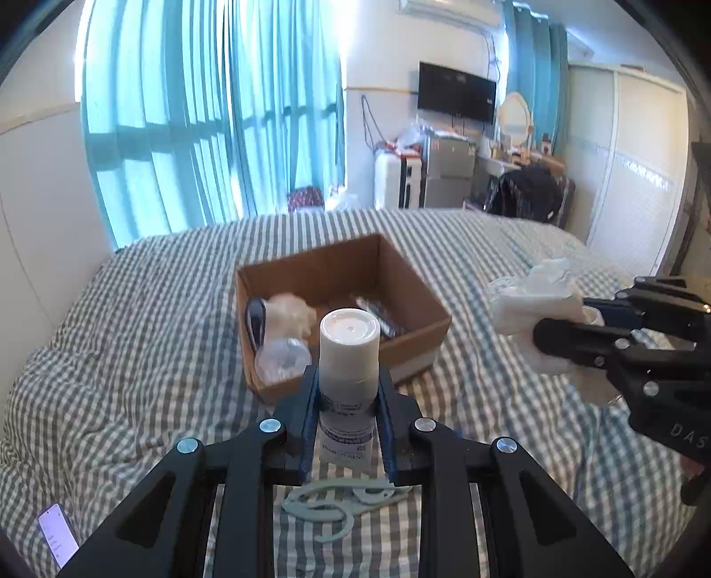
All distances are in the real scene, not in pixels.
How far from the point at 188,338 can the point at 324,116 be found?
2.16 m

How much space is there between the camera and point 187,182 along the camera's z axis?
3.658 ft

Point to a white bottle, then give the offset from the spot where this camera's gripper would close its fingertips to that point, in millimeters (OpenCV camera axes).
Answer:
[349,351], offset (1, -21, -48)

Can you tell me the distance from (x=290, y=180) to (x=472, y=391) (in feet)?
7.49

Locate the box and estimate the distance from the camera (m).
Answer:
(427,306), 0.320 m

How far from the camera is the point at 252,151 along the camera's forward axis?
1.90m

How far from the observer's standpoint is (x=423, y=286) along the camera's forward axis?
31.9 centimetres

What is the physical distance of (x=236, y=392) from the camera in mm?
314

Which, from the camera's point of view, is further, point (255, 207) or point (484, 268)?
point (255, 207)

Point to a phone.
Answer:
(57, 539)

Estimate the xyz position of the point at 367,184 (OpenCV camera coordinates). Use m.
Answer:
(0.186, -1.002, 2.127)

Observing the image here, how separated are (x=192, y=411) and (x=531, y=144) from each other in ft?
9.65

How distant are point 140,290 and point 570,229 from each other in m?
2.99

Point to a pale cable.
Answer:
(337, 502)

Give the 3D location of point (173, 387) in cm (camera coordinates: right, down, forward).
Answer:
(-23.1, 11.1, 30.5)

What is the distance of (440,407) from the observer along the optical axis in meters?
0.31

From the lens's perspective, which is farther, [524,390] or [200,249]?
[200,249]

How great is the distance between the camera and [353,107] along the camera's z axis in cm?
172.3

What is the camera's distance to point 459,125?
179.8cm

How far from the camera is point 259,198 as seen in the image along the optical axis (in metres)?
2.17

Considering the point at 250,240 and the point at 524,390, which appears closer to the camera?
the point at 524,390

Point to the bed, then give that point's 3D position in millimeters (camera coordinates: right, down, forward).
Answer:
(133,333), at (-377, 51, 379)
